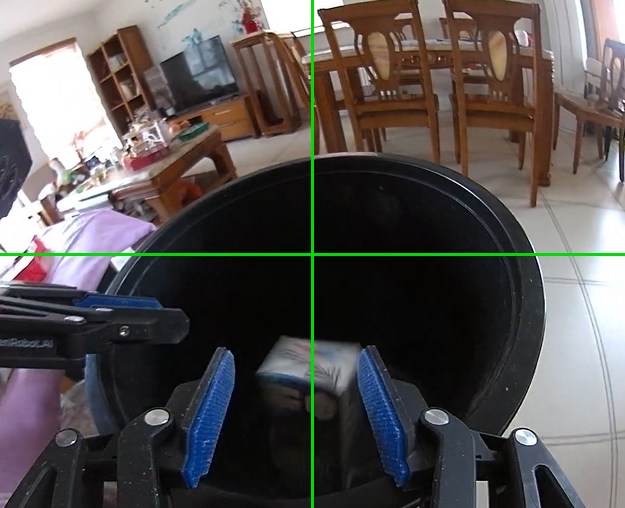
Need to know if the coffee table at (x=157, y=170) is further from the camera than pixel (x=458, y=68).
Yes
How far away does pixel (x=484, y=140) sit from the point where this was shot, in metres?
2.13 m
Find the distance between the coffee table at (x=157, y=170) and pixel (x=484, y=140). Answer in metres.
2.35 m
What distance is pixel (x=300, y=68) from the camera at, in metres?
1.92 m
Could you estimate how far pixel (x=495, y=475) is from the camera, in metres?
0.06 m
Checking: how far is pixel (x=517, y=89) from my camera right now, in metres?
1.15 m
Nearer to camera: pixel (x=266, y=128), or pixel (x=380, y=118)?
Pixel (x=380, y=118)
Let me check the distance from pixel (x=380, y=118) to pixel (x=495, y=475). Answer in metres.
1.60 m
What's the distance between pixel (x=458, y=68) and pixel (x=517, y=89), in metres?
0.34 m
